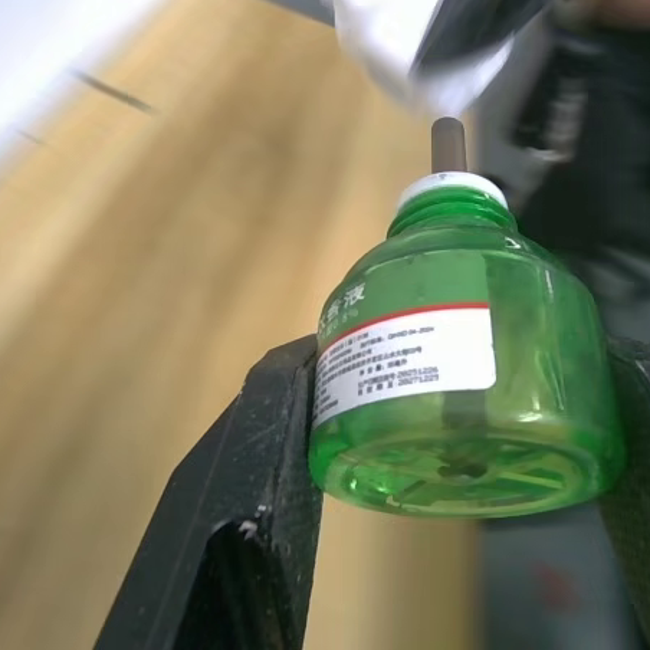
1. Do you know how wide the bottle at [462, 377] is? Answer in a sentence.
To grasp the bottle at [462, 377], the gripper must open about 0.038 m.
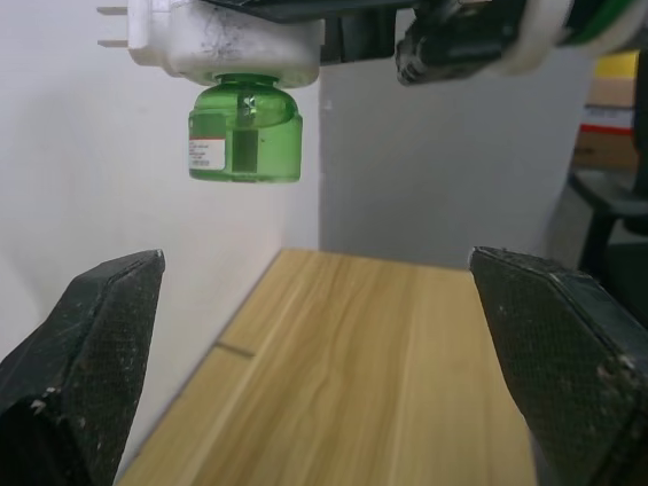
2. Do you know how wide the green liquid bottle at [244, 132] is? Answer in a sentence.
To grasp the green liquid bottle at [244, 132], the gripper must open about 0.037 m.
